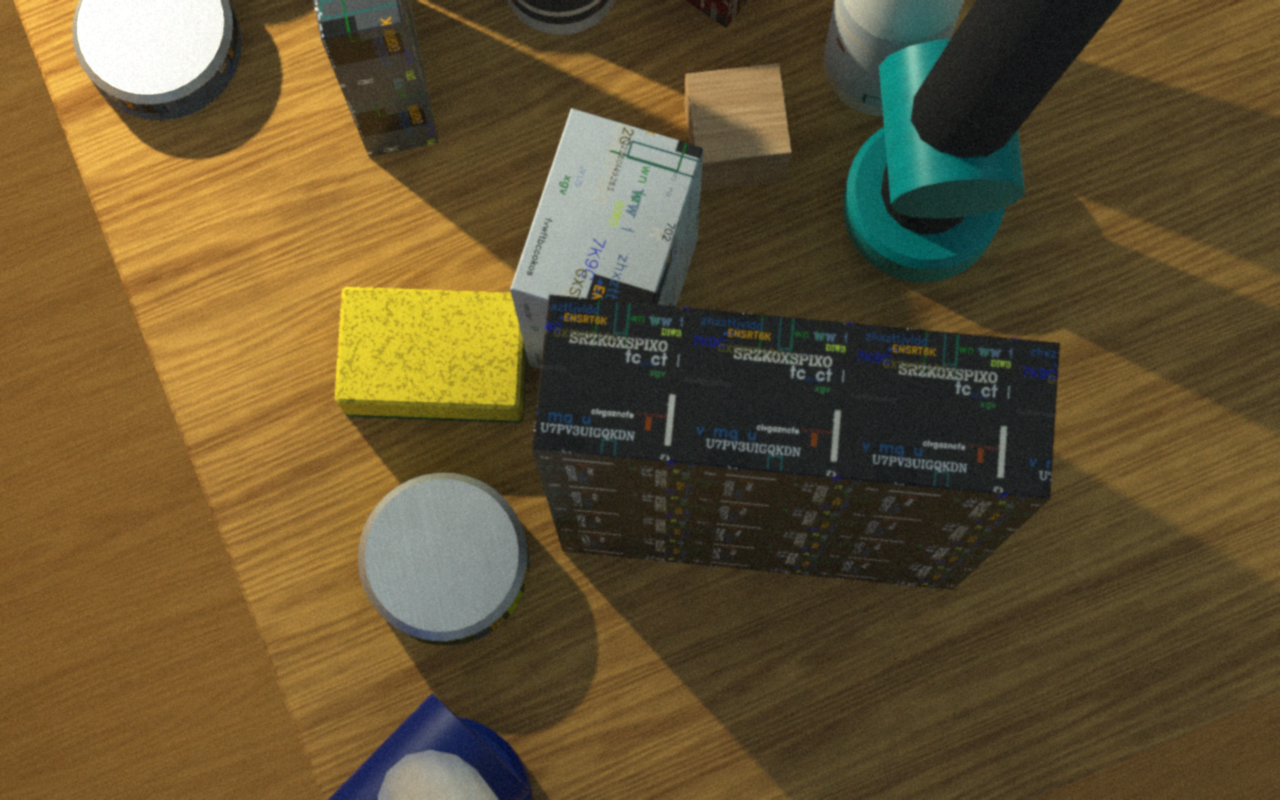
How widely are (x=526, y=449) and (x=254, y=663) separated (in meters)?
0.710

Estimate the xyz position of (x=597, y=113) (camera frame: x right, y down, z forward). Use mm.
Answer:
(-23, -154, 1203)

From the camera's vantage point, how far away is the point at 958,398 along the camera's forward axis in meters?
0.872

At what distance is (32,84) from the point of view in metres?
1.905

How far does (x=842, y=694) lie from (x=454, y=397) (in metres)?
0.248

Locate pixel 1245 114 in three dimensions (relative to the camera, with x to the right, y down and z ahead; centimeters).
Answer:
(32.5, -15.3, 120.0)

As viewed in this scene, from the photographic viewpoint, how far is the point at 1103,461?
3.813 feet

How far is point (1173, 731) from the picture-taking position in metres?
1.134

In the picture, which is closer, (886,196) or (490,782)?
(490,782)

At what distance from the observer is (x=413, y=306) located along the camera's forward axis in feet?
3.748

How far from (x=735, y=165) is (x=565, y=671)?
0.275m

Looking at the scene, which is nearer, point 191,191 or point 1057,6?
point 1057,6

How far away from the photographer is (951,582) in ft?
3.679

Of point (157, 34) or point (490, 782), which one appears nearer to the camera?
point (490, 782)

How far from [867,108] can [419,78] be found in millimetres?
247

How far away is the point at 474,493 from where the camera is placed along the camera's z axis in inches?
44.32

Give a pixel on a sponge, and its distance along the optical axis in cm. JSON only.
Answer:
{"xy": [430, 355], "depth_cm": 113.7}

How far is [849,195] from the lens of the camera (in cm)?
115.9
